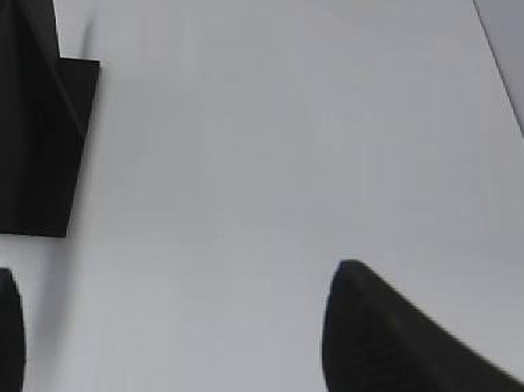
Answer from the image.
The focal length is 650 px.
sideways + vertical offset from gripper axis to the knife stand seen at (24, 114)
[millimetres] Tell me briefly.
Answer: Go 88 millimetres left and 52 millimetres down.
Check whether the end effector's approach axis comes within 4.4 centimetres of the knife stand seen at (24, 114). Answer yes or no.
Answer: No
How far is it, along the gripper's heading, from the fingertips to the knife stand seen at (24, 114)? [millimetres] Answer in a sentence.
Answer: Moving straight along its axis, the tool tip reaches the level of the knife stand seen at (24, 114) after 278 millimetres.
